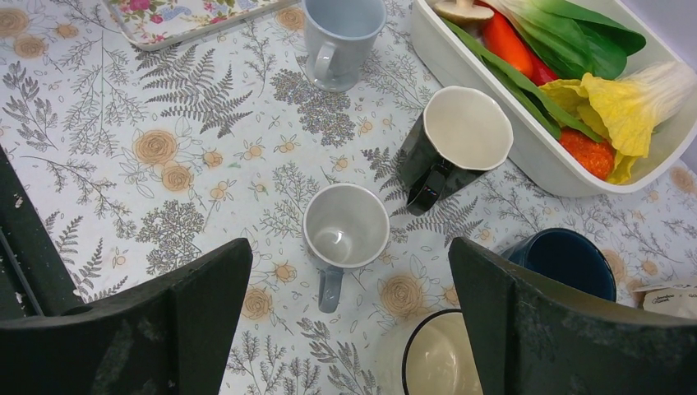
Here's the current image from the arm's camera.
Q1. Which direction, left or right in the image, do you nudge the pale blue cup located at (344, 22) to move it farther from the dark blue mug located at (555, 253)?
A) left B) right
A1. A) left

Q2. If the photo were rotated 90 degrees counterclockwise, would the dark blue mug located at (555, 253) appear above or below the pale blue cup located at (344, 22)?
A) below B) above
A2. B) above

